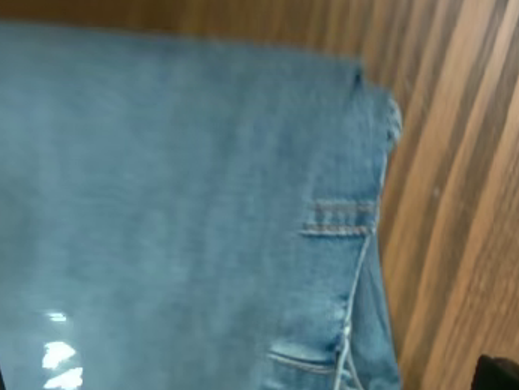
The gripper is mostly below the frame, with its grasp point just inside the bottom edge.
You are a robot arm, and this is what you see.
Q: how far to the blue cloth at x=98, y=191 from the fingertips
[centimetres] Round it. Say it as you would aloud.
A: eleven centimetres
